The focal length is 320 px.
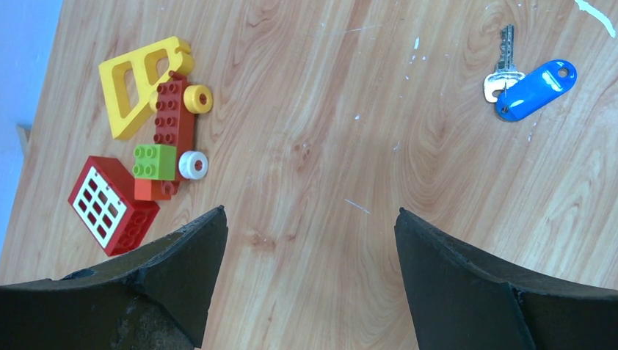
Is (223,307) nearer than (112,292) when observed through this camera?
No

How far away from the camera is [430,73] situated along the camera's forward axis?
234 mm

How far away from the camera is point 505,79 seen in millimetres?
210

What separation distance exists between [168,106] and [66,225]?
255 millimetres

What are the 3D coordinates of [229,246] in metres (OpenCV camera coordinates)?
(-0.076, 0.068, 0.305)

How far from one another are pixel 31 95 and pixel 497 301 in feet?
2.041

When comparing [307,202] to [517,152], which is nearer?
[517,152]

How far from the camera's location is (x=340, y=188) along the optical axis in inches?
10.21

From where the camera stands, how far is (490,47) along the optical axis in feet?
0.715

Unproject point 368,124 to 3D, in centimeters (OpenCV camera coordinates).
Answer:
(4.7, -4.0, 25.2)

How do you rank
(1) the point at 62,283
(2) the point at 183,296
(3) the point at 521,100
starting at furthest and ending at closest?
(3) the point at 521,100 → (2) the point at 183,296 → (1) the point at 62,283

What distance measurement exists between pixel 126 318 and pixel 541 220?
231mm

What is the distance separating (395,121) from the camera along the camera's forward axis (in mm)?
243

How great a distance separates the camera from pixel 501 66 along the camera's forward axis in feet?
0.699

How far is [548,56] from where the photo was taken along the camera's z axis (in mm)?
203

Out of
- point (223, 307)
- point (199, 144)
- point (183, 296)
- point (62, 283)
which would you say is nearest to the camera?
point (62, 283)

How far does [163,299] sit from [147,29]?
0.378 m

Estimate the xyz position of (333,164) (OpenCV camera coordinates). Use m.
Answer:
(0.020, -0.008, 0.263)

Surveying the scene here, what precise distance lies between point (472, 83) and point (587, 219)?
0.113 m

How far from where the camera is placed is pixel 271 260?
283 mm

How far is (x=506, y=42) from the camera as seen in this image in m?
0.213

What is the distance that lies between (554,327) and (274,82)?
0.896ft

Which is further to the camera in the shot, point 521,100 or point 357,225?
point 357,225
